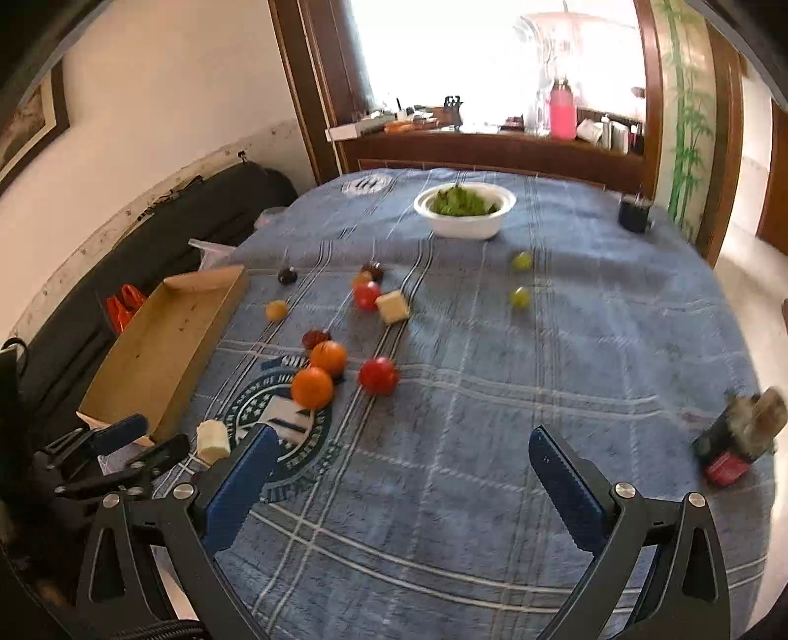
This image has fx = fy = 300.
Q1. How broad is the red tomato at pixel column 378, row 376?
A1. approximately 3.1 cm

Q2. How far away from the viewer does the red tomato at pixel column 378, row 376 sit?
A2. approximately 24.5 cm

